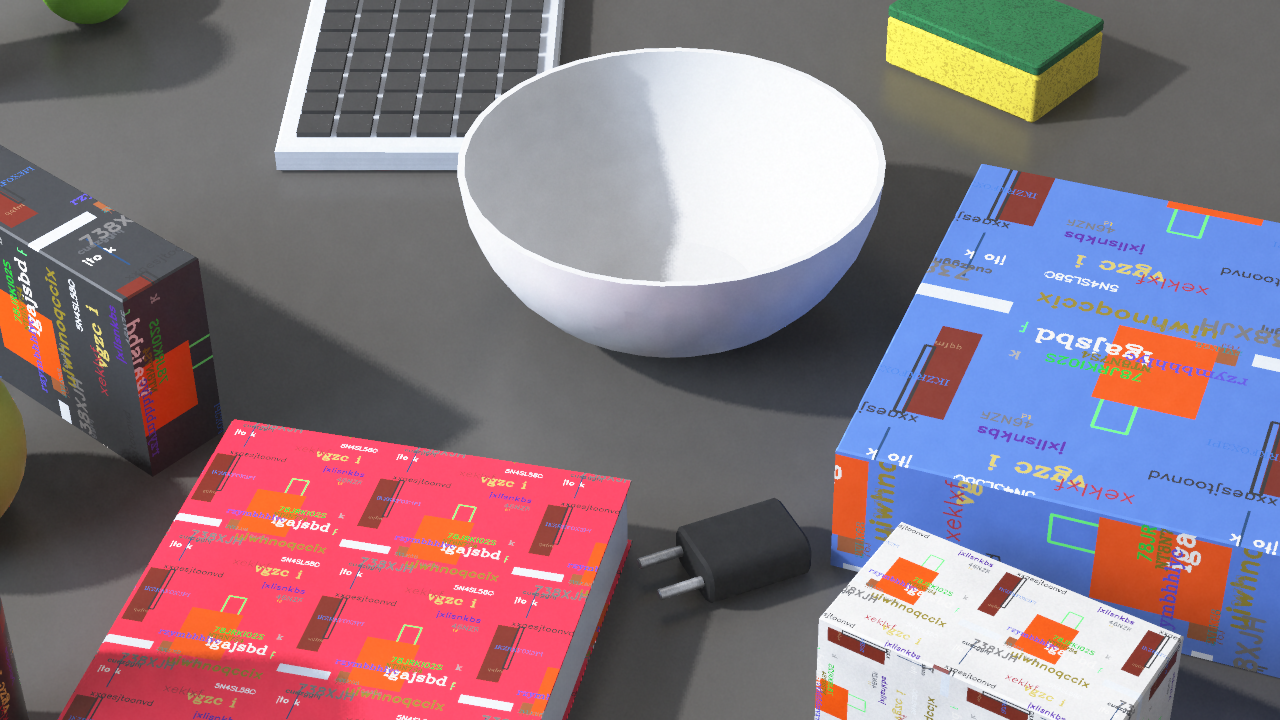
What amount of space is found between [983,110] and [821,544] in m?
0.328

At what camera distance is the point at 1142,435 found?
0.948 metres

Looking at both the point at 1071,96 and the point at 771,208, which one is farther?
the point at 1071,96

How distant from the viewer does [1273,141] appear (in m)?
1.212

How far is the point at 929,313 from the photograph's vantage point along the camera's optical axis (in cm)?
100.9

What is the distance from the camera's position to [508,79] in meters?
1.232

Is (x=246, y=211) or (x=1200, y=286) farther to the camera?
(x=246, y=211)

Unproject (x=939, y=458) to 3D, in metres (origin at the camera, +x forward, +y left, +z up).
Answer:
(0.939, -0.111, -0.037)

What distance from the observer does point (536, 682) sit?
889 millimetres

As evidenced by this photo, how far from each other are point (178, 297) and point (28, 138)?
0.272 m

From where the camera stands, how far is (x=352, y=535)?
3.120 feet

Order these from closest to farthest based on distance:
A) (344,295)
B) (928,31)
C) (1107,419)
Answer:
1. (1107,419)
2. (344,295)
3. (928,31)

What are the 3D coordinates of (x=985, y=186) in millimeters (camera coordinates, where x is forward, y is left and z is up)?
(1079, -147, 74)

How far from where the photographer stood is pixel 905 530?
36.12 inches

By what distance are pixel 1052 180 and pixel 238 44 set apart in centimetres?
44.5

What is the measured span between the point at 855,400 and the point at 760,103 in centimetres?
16.1

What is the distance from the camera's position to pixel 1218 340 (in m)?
0.993
